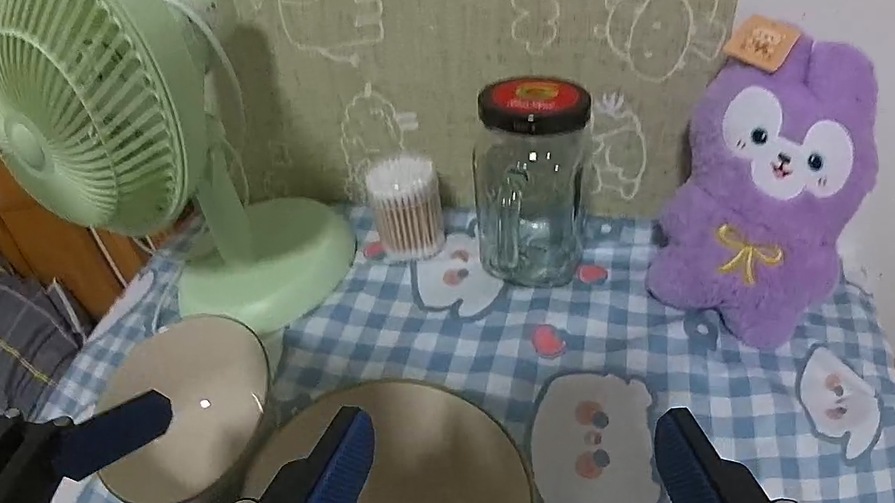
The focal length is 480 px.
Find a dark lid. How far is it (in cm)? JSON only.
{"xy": [536, 107], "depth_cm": 26.8}
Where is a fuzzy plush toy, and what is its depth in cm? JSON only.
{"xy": [786, 156], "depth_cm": 25.0}
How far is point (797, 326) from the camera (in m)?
0.318
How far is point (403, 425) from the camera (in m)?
0.214
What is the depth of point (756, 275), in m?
0.278
